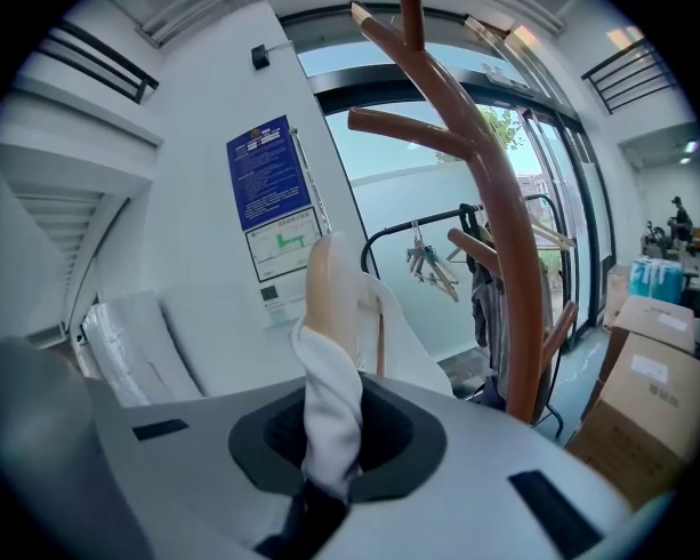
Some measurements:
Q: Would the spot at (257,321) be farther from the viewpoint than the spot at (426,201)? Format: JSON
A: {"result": false}
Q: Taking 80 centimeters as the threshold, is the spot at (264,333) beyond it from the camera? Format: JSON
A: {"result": false}
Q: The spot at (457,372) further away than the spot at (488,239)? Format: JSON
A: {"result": true}
